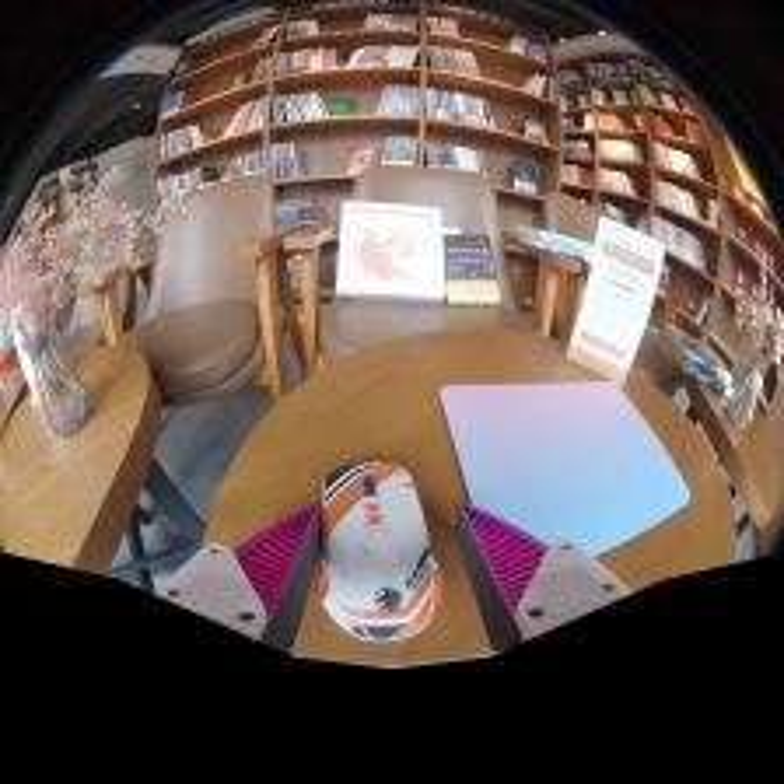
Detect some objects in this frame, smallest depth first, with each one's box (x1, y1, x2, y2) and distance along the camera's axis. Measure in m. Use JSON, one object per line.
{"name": "pink blue mouse pad", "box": [441, 382, 690, 556], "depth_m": 0.240}
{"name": "white sign card", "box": [567, 217, 665, 382], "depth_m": 0.291}
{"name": "beige leather chair", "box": [94, 175, 294, 406], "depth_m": 0.645}
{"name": "white framed picture", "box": [336, 200, 444, 301], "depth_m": 0.764}
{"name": "dark blue book", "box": [444, 234, 500, 304], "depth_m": 0.780}
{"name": "beige leather chair", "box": [287, 164, 532, 371], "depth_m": 0.787}
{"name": "beige leather chair", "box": [536, 192, 693, 396], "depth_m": 0.830}
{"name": "dark blue book", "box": [511, 161, 539, 192], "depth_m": 1.399}

